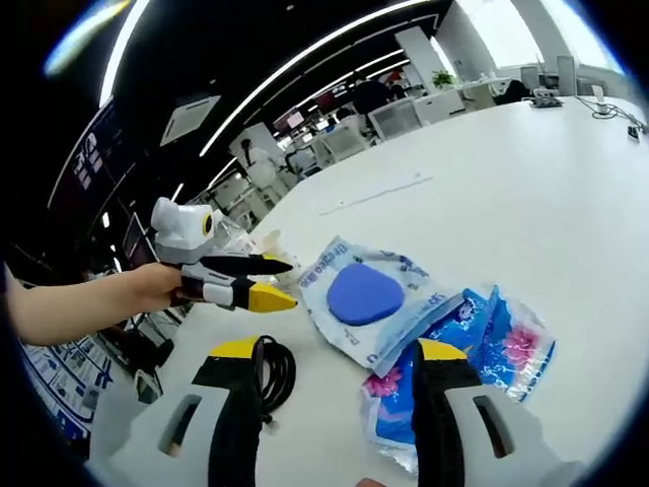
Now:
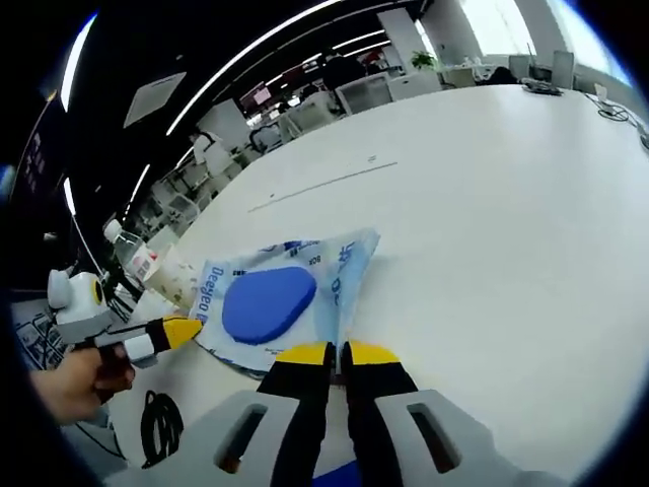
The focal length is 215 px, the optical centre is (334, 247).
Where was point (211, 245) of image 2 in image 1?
[289, 240]
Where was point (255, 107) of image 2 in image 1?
[288, 130]
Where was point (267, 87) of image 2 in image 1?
[299, 111]
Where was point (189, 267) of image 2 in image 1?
[292, 245]
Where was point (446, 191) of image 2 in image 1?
[469, 190]
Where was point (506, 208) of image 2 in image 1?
[504, 195]
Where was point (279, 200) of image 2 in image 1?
[349, 205]
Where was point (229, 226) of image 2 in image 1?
[305, 226]
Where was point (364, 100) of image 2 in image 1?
[394, 123]
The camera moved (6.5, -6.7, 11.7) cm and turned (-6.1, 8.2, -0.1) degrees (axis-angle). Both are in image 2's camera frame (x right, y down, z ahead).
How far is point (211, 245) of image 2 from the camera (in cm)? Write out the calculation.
Same point in image 1: (289, 240)
Lens distortion: too large to triangulate
Depth by eye: about 38.5 cm
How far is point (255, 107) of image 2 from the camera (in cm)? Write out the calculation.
Same point in image 1: (288, 130)
Lens distortion: too large to triangulate
Depth by eye: about 274.0 cm
